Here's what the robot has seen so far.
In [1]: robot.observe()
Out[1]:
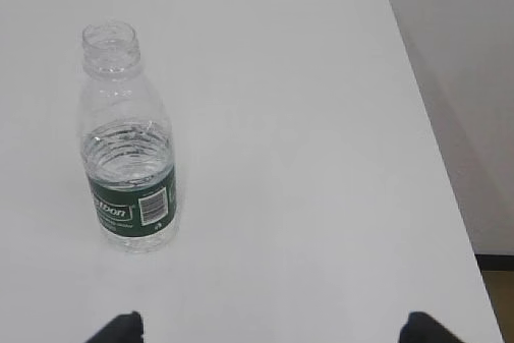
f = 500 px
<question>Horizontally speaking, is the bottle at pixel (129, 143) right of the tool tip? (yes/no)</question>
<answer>no</answer>
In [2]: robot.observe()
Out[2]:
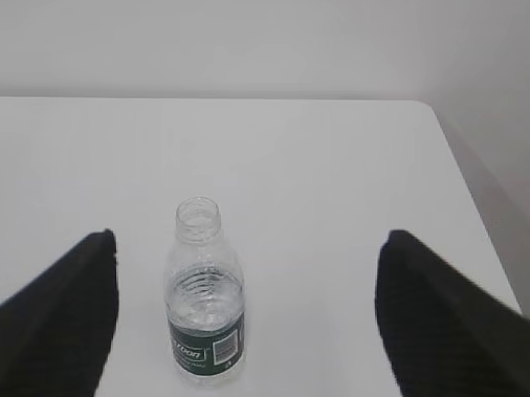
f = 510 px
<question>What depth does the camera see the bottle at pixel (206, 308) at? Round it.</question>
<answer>14 inches</answer>
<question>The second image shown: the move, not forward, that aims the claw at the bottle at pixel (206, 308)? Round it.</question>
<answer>left: 1 inch and down: 7 inches</answer>
